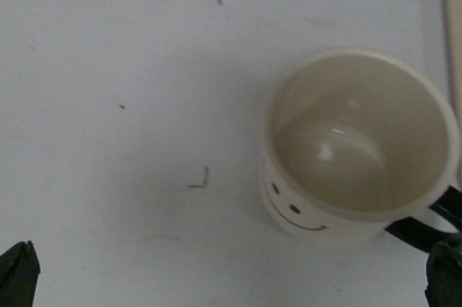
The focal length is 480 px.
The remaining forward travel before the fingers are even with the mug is 20 cm.
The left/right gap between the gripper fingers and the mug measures 11 cm right.
